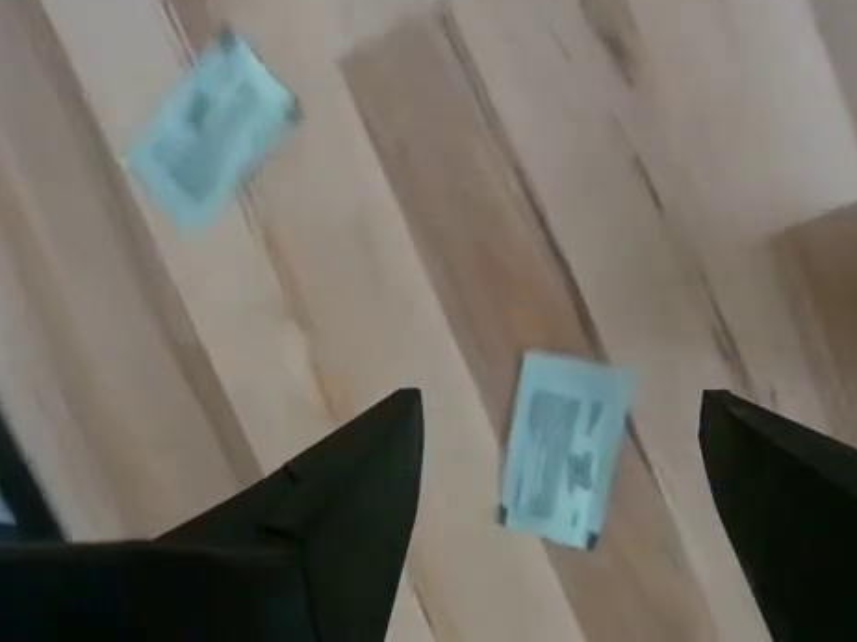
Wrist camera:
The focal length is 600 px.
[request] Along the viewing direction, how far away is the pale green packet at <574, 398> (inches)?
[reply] About 7.3in.
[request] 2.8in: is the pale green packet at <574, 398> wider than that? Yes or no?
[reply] No.
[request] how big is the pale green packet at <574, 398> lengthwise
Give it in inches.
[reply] About 2.3in.
